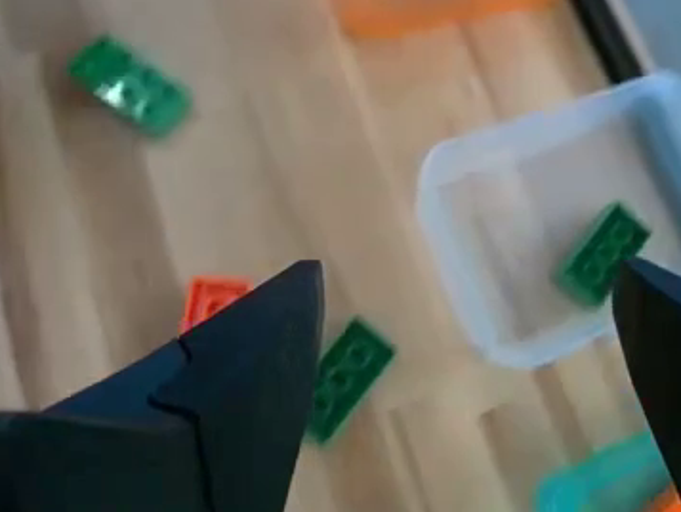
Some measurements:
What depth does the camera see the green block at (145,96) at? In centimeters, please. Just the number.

35.8

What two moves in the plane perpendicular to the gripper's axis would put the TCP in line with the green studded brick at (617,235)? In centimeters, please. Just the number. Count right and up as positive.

11.7, -11.8

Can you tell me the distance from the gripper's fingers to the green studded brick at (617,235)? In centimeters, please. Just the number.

30.9

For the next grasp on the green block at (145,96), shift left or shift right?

left

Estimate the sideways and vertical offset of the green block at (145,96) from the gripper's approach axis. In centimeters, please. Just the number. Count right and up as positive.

-16.9, -2.6

